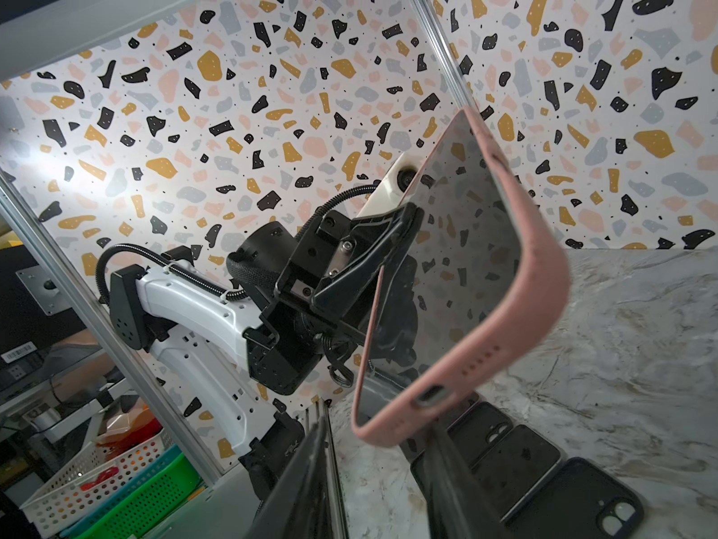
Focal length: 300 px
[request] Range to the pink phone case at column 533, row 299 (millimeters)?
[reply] 50 millimeters
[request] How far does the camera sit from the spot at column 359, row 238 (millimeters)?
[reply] 199 millimeters
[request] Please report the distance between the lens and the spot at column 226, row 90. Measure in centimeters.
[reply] 76 centimeters
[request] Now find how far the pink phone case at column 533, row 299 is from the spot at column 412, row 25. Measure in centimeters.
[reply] 99 centimeters
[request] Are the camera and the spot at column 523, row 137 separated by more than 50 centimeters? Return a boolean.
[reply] true
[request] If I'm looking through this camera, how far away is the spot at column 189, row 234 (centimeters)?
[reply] 75 centimeters
